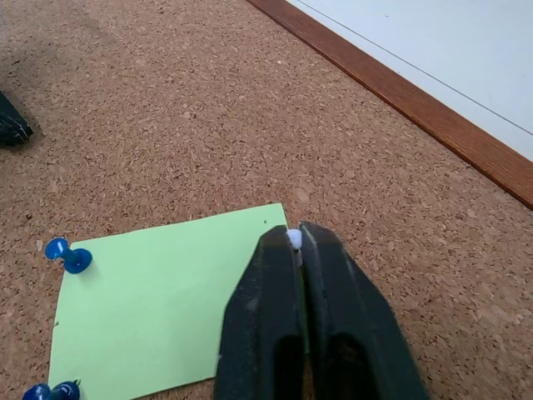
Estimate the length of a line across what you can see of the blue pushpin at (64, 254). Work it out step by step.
True span ~ 1.4 cm
Edge pixels: (46, 245), (87, 266)
Span in the image = sqrt((87 - 46)**2 + (266 - 245)**2) = 46 px
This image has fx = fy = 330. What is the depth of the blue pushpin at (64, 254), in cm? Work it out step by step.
Depth = focal length * true span / span in the image = 330 * 1.4 / 46 = 10.0 cm
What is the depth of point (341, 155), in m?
0.133
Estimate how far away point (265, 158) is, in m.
0.133
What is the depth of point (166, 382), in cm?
8.7
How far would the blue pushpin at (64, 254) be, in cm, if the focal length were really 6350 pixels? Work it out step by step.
Depth = focal length * true span / span in the image = 6350 * 1.4 / 46 = 193.3 cm
